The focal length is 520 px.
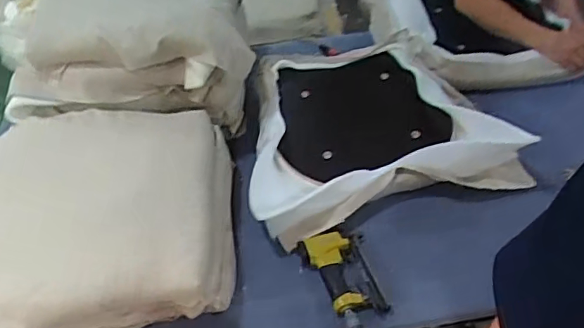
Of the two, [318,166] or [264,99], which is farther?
[264,99]

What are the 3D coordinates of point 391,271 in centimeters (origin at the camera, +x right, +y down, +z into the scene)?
(20.3, 21.9, 106.0)

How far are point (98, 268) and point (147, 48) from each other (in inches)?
18.77

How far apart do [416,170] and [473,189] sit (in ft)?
0.461

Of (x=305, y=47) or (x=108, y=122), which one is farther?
(x=305, y=47)

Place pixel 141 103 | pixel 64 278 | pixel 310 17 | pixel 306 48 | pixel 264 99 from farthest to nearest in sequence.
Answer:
pixel 310 17
pixel 306 48
pixel 264 99
pixel 141 103
pixel 64 278

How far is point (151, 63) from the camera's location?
1164mm

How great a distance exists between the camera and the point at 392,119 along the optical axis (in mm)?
1303

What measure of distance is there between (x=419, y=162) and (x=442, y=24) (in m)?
0.510

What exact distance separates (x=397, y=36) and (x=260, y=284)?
0.777 m

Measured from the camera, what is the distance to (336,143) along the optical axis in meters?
1.251

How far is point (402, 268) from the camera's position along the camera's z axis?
3.488 feet

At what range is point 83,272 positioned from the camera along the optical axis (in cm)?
104.9

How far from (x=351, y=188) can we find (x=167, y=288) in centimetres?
43.5

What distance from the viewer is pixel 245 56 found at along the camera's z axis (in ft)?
4.022

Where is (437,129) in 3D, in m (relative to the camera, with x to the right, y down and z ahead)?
(0.348, -0.083, 1.245)

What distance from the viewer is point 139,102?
1166 millimetres

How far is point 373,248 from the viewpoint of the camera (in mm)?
1091

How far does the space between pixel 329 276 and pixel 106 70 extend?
26.71 inches

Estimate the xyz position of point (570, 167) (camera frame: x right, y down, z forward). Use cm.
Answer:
(63.0, 0.7, 117.6)

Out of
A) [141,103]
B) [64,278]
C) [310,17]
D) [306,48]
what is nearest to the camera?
[64,278]

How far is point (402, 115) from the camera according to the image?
51.61 inches
